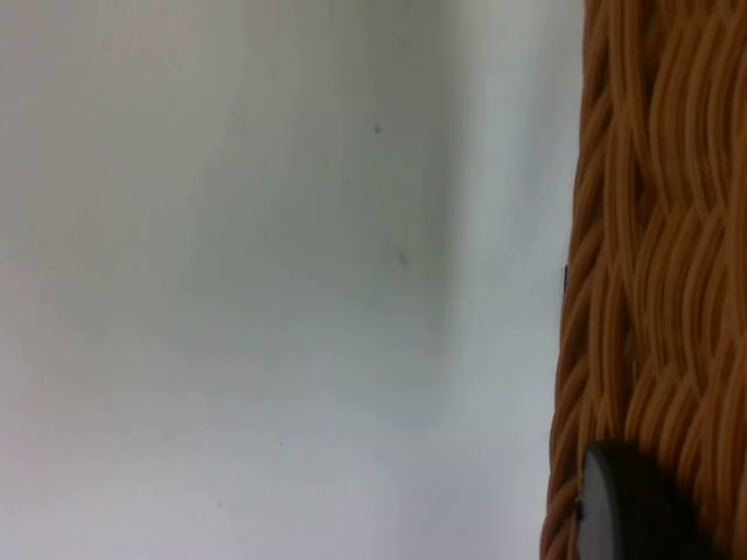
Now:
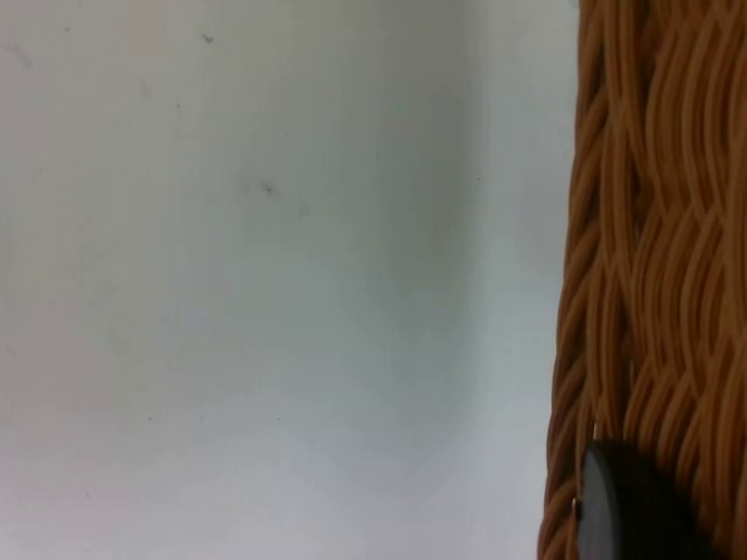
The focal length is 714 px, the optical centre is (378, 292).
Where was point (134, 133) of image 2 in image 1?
[315, 199]
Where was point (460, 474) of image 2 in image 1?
[515, 533]
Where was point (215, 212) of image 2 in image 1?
[362, 272]
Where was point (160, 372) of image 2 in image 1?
[298, 404]
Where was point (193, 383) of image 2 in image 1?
[321, 417]
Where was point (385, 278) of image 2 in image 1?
[482, 347]
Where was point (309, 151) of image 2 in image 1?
[441, 230]
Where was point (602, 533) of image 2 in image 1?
on the gripper
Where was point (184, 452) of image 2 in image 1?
[304, 478]
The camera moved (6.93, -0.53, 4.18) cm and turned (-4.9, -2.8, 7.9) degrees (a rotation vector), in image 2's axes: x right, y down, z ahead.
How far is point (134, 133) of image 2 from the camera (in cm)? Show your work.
Same point in image 1: (315, 199)
Lens distortion: small
Without the rotation = (315, 199) rotated by (4.9, 2.8, -7.9) degrees = (333, 144)
Shift in x = 333 - 134 = 199 px
Pixels from centre = 333 - 378 = -45 px
Depth = (focal length * move right - pixels from centre * move ahead) / shift = (714 * 6.93 - (-45) * 4.18) / 199 = (4948.02 - (-188.1)) / 199 = 5136.12 / 199 = 25.8 cm
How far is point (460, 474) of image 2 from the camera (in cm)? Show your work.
Same point in image 1: (515, 533)
Lens distortion: small
Without the rotation = (515, 533) rotated by (4.9, 2.8, -7.9) degrees = (575, 446)
Shift in x = 575 - 460 = 115 px
Pixels from centre = 575 - 378 = 197 px
Depth = (focal length * move right - pixels from centre * move ahead) / shift = (714 * 6.93 - 197 * 4.18) / 115 = (4948.02 - 823.46) / 115 = 4124.56 / 115 = 35.9 cm
